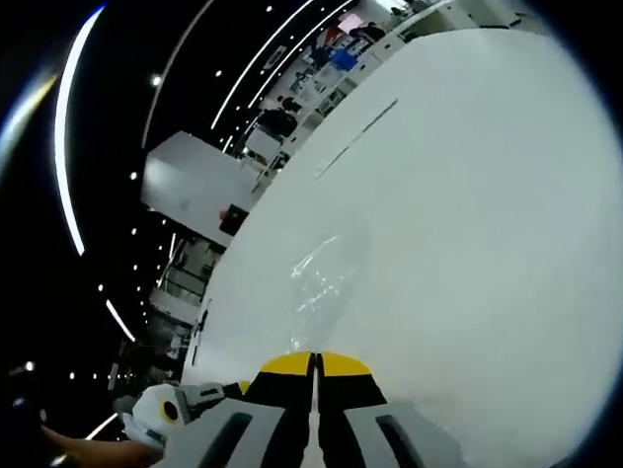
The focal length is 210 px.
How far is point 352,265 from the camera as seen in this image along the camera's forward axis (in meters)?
0.248

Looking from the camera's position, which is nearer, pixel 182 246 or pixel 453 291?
pixel 453 291

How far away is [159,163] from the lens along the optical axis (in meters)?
1.972

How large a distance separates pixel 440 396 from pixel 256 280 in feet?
1.683

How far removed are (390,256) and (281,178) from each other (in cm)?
93.0

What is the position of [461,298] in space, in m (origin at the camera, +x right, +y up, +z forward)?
(0.111, -0.046, 0.119)

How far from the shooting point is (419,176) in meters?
0.222

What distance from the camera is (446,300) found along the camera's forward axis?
12.8cm

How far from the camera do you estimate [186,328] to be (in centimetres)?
420.9

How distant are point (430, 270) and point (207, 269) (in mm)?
5652

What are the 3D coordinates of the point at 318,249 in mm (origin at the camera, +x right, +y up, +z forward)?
(11, -25, 341)

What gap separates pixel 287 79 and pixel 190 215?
14.742 ft

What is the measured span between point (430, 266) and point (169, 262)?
227.21 inches

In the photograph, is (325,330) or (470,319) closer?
(470,319)

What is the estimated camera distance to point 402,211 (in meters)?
0.221

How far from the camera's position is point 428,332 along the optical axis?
12.7 centimetres

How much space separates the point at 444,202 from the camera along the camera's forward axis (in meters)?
0.173

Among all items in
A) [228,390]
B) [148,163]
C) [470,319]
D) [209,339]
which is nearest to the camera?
[470,319]

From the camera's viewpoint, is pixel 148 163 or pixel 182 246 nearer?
pixel 148 163

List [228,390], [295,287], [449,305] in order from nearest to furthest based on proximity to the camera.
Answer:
[449,305], [228,390], [295,287]

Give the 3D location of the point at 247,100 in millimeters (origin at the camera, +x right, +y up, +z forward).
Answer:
(-1628, 3449, 4352)

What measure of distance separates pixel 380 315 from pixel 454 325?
0.243ft

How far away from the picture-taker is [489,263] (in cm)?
11.1
